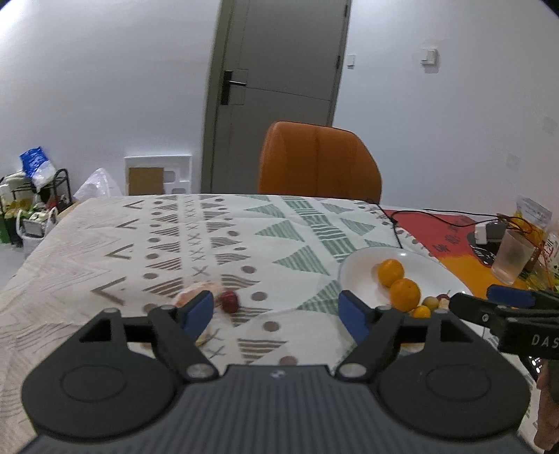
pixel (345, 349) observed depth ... 9 in
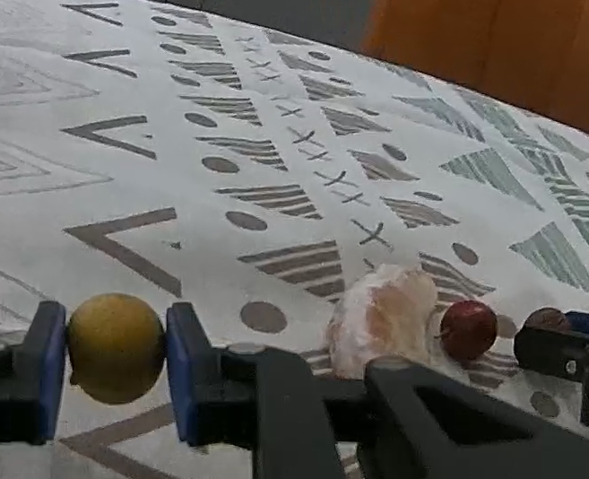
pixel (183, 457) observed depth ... 7 in
